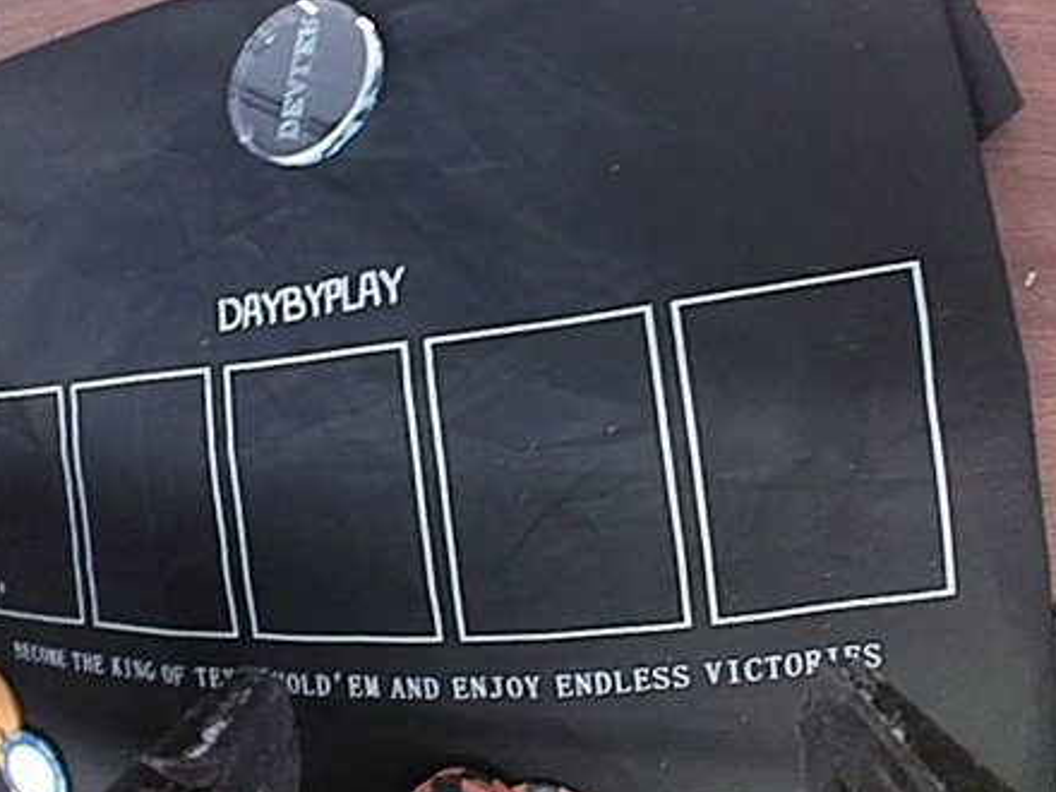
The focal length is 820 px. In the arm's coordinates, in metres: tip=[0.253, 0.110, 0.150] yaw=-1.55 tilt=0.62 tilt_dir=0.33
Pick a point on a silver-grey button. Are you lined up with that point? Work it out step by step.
Silver-grey button: pixel (303, 78)
Where the gripper would land, going straight down: (651, 549)
Error right in the picture ≈ -0.111 m
Error up in the picture ≈ 0.154 m
Picture right, in the arm's axes = (cos(yaw), sin(yaw)) = (cos(-1.55), sin(-1.55)) = (0.021, -1.000)
Picture up, in the arm's axes = (-sin(yaw), cos(yaw)) = (1.000, 0.021)
Move = error right × picture right + error up × picture up = -0.111 × (0.021, -1.000) + 0.154 × (1.000, 0.021) = (0.152, 0.114) m
New position = tip + move = (0.253, 0.110) + (0.152, 0.114) = (0.405, 0.224) m
Length of the move = √(0.152² + 0.114²) = 0.190 m
Lined up (within 0.02 m)? 0.190 ≥ 0.02, so no
